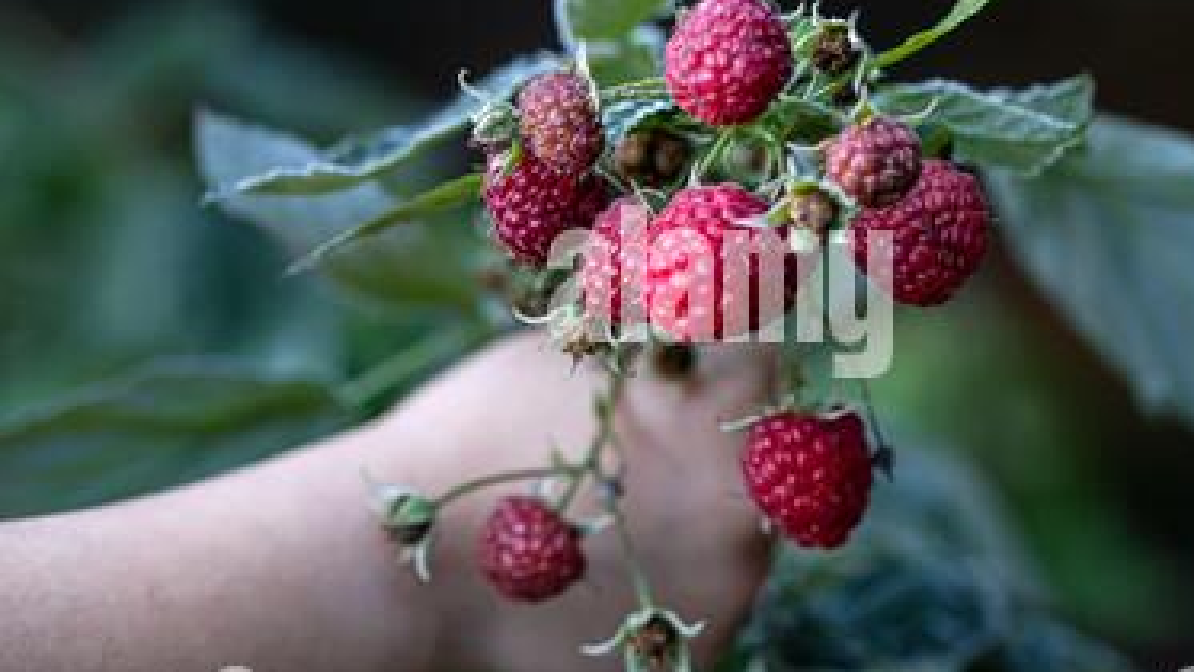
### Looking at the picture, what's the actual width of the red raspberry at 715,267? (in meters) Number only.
0.020

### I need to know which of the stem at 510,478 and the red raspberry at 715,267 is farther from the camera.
stem

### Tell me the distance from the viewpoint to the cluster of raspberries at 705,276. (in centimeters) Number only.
37.6

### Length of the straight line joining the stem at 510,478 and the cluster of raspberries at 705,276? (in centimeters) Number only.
7.8

